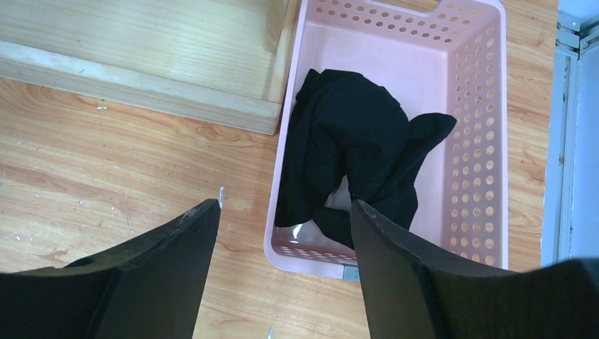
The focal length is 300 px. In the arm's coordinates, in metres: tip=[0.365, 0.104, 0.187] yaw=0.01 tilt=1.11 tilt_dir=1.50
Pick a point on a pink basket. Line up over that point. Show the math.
Pink basket: pixel (431, 54)
Spot straight below the gripper: (271, 219)
Offset right in the image: about 0.204 m
Offset up in the image: about 0.213 m
Image right, in the arm's axes = (cos(yaw), sin(yaw)) = (cos(0.01), sin(0.01)) = (1.000, 0.010)
Image up, in the arm's axes = (-sin(yaw), cos(yaw)) = (-0.010, 1.000)
Move = offset right * image right + offset up * image up = 0.204 * (1.000, 0.010) + 0.213 * (-0.010, 1.000) = (0.202, 0.215) m
New position = tip + move = (0.365, 0.104) + (0.202, 0.215) = (0.567, 0.319) m
Length of the move = sqrt(0.202^2 + 0.215^2) = 0.295 m
Already lined up (within 0.02 m)? 0.295 >= 0.02, so no
